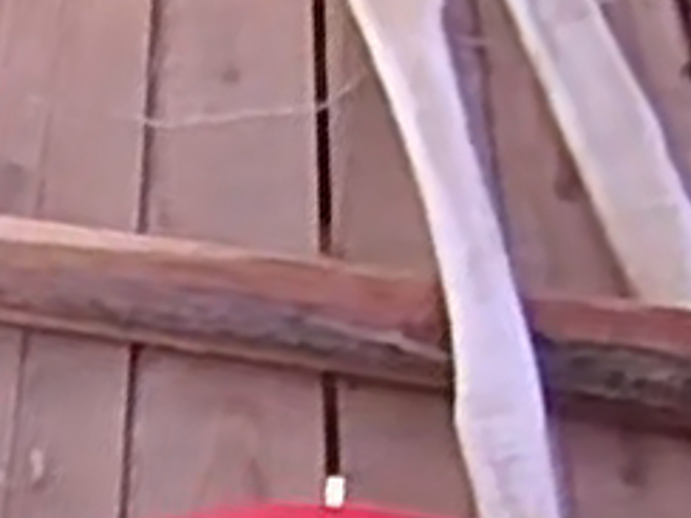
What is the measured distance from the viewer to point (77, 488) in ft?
2.825

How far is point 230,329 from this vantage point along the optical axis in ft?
2.868

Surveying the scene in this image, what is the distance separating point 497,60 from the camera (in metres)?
1.007

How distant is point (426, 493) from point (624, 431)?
0.089 meters

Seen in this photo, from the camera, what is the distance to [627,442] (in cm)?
83.6

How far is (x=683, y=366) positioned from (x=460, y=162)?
146 mm

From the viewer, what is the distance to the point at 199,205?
0.972 m

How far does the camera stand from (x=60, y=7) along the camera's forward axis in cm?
107.3

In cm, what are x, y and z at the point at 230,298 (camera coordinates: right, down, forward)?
(-5.0, 1.7, 87.6)

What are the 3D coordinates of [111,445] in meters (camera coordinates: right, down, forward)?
(-0.101, 0.081, 0.868)

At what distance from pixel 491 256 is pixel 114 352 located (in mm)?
172

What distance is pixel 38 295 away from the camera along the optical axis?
89.6 cm

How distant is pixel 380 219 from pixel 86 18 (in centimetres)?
19.3

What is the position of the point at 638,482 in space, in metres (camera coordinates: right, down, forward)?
(0.122, 0.093, 0.830)

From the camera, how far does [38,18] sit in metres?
1.061

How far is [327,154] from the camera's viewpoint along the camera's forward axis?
1.011 meters

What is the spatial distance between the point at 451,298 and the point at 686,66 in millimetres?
225
